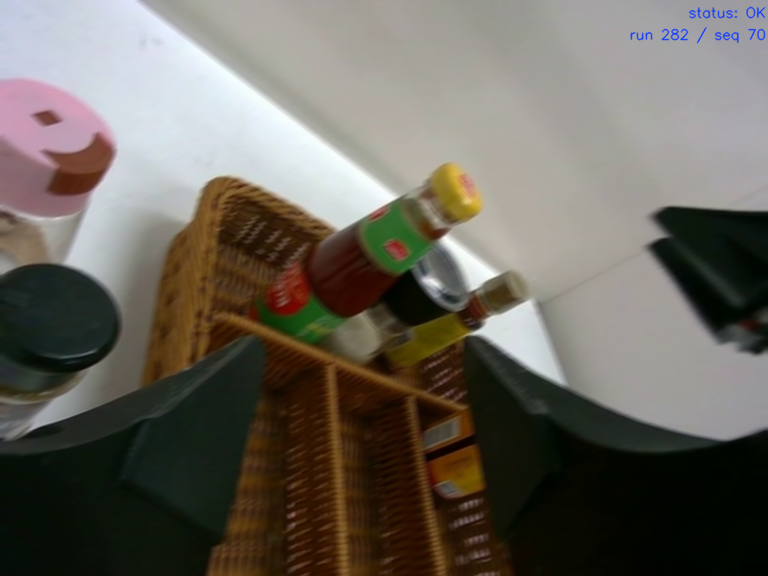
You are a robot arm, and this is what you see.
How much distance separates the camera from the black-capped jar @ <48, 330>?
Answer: 15.1 centimeters
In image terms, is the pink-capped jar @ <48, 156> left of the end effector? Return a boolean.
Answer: True
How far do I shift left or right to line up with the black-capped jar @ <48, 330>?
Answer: 10.2 centimeters left
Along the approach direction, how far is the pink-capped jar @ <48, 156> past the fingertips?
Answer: 7.3 centimeters
